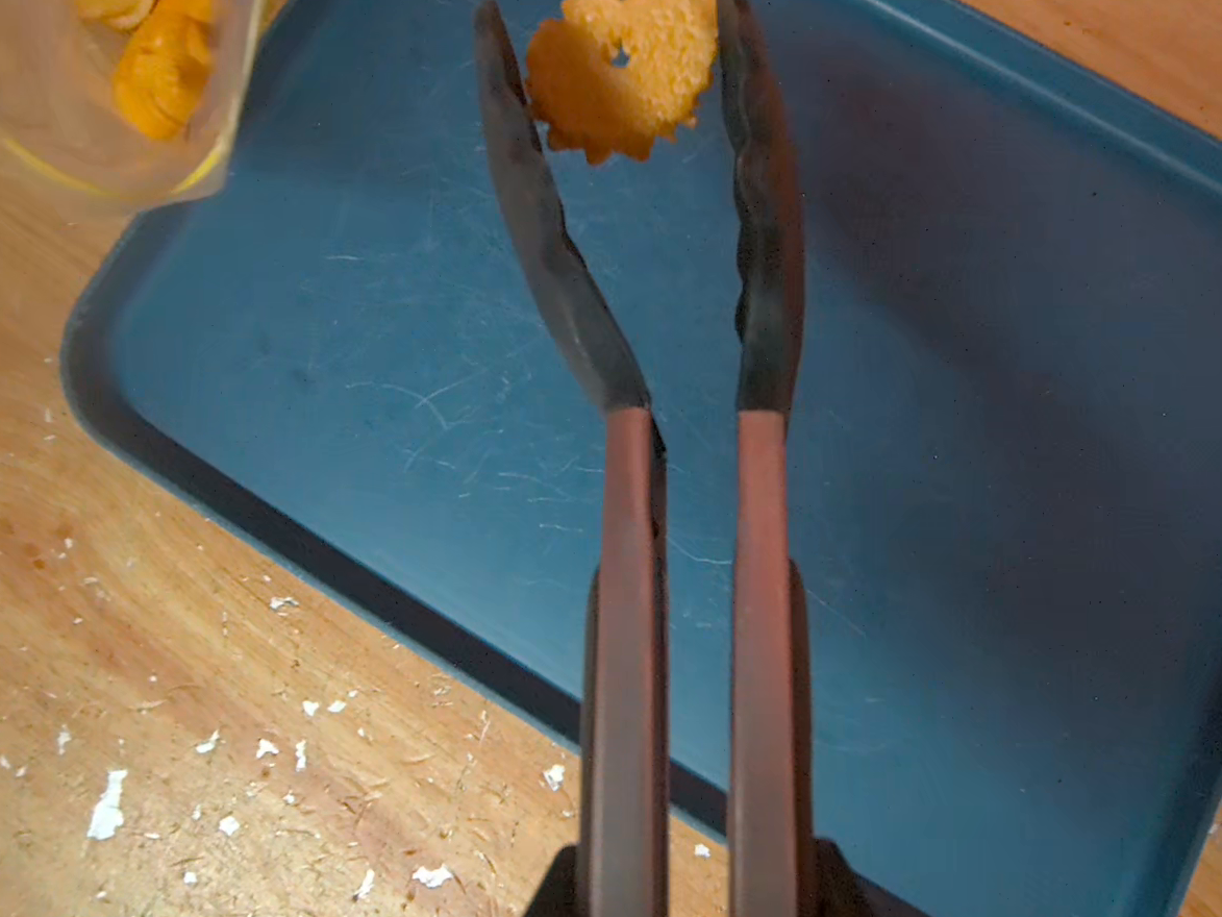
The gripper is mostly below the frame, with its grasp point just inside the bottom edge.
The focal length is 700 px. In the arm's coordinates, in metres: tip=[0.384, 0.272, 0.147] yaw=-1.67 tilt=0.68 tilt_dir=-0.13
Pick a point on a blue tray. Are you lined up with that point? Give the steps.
Blue tray: pixel (1074, 414)
Going straight down, the gripper lands at: (702, 881)
Gap right in the image ≈ 0.129 m
Gap up in the image ≈ 0.103 m
Image right, in the arm's axes = (cos(yaw), sin(yaw)) = (cos(-1.67), sin(-1.67)) = (-0.099, -0.995)
Image up, in the arm's axes = (-sin(yaw), cos(yaw)) = (0.995, -0.099)
Move = gap right * image right + gap up * image up = 0.129 * (-0.099, -0.995) + 0.103 * (0.995, -0.099) = (0.090, -0.139) m
Target = tip + move = (0.384, 0.272) + (0.090, -0.139) = (0.474, 0.133) m
Distance to move = sqrt(0.090^2 + (-0.139)^2) = 0.166 m
Lined up (within 0.02 m)? 0.166 >= 0.02, so no
